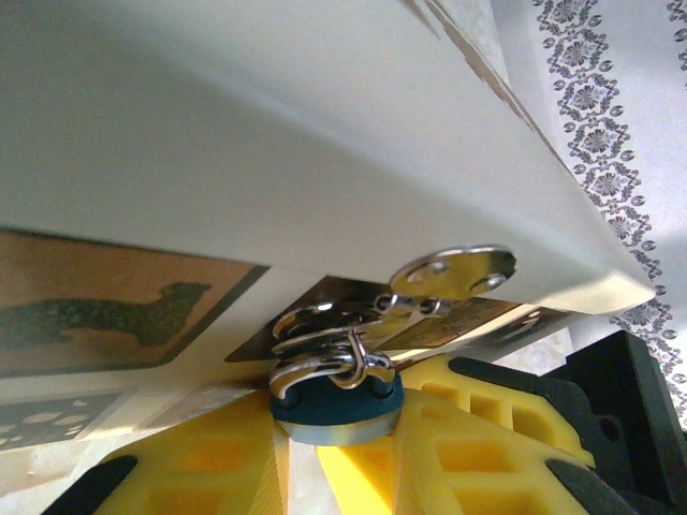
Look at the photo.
the padlock at (335, 403) depth from viewpoint: 0.077 meters
more remote of the spot at (450, 357) and the spot at (491, 45): The spot at (491, 45)
the spot at (663, 167) depth value: 0.516 meters
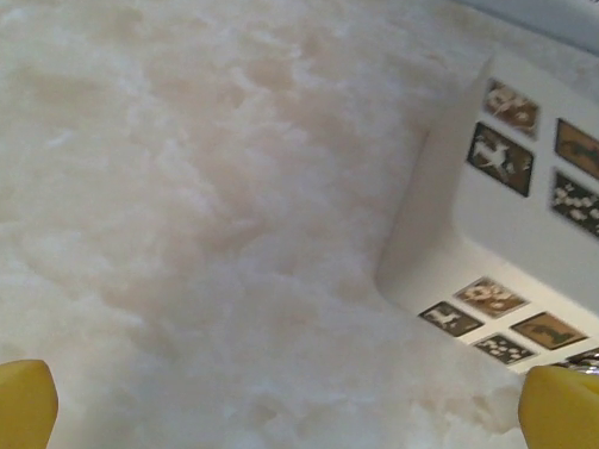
the cream padlock at (530, 225) depth from viewpoint: 0.242 meters
more remote of the spot at (117, 83) and the spot at (37, 299): The spot at (117, 83)
the spot at (10, 199) depth value: 0.241 meters
